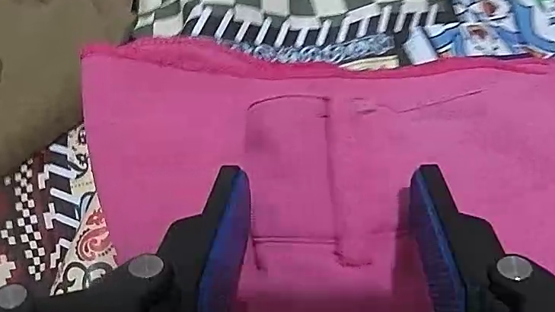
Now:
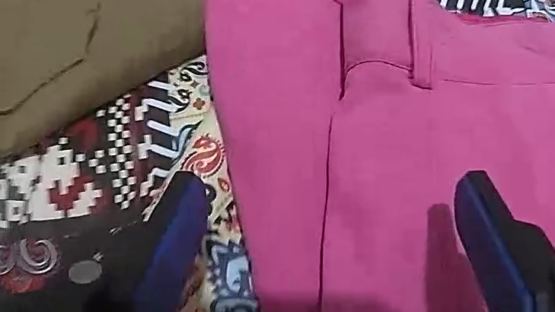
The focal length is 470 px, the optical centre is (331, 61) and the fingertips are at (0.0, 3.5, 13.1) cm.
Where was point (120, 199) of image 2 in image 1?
[33, 271]
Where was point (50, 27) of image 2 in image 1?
out of view
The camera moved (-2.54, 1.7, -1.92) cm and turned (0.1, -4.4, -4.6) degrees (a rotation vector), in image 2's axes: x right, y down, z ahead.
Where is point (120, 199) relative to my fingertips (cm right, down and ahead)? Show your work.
In image 1: (33, 271)
Lens distortion: too large to triangulate
Depth ≈ 16.9 cm
Right of the camera ≈ -8.5 cm
Down from the camera ≈ 5.6 cm
Offset = (right, down, depth) - fingertips = (-8.5, 5.6, 16.9) - (0.0, 3.5, 13.1) = (-8.5, 2.1, 3.8) cm
Between the fingers? no
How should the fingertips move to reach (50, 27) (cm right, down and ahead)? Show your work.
In image 1: out of view, so can't triangulate
Depth ≈ 20.0 cm
Right of the camera ≈ -13.8 cm
Down from the camera ≈ -1.7 cm
Offset = (right, down, depth) - fingertips = (-13.8, -1.7, 20.0) - (0.0, 3.5, 13.1) = (-13.8, -5.2, 6.9) cm
Between the fingers? no
